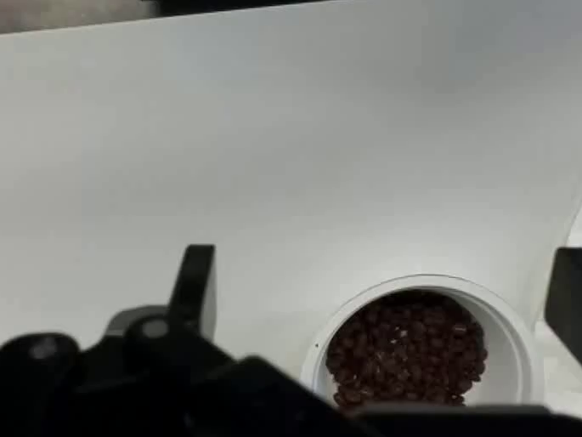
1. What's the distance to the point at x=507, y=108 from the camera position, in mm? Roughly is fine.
Approximately 416 millimeters.
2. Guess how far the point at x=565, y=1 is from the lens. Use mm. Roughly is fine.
I'd say 405 millimeters.
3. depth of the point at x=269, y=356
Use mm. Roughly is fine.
That's 439 millimeters.
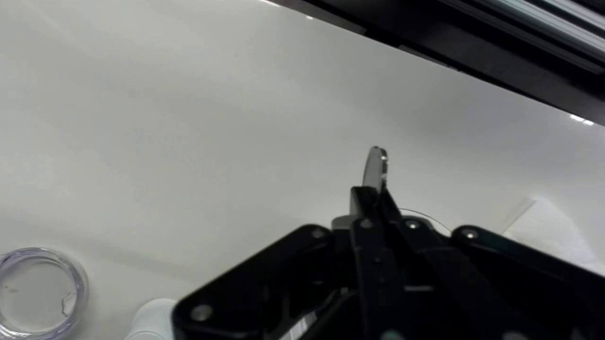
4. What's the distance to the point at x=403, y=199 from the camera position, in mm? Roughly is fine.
Approximately 326 millimeters.
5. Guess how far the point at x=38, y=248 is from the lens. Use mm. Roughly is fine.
I'd say 281 millimeters.
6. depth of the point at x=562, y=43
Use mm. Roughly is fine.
That's 381 millimeters.
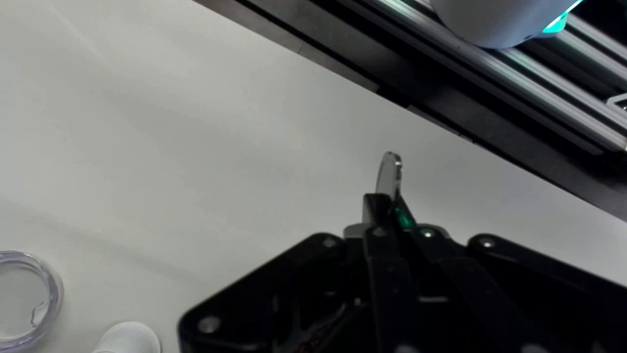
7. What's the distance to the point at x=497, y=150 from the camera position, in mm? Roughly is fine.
Approximately 412 millimeters.
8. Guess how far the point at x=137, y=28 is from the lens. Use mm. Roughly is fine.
I'd say 338 millimeters.
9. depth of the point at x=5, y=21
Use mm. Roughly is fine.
That's 323 millimeters.
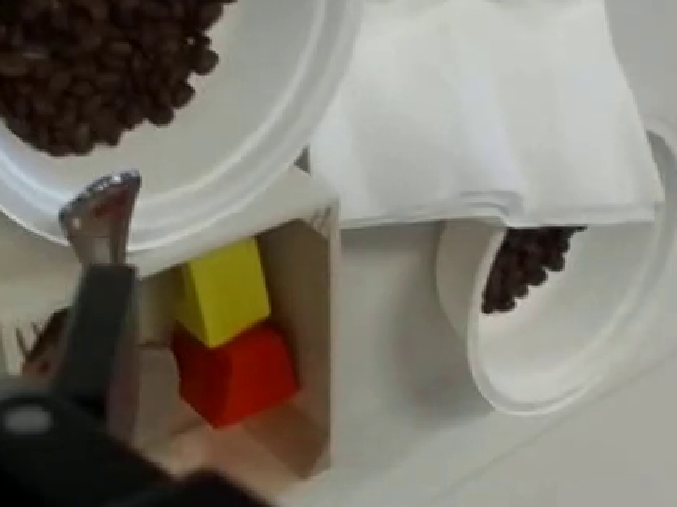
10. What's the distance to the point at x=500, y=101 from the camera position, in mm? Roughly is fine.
Approximately 469 millimeters.
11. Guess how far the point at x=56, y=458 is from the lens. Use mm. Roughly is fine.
I'd say 109 millimeters.
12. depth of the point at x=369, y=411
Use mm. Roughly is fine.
That's 577 millimeters.
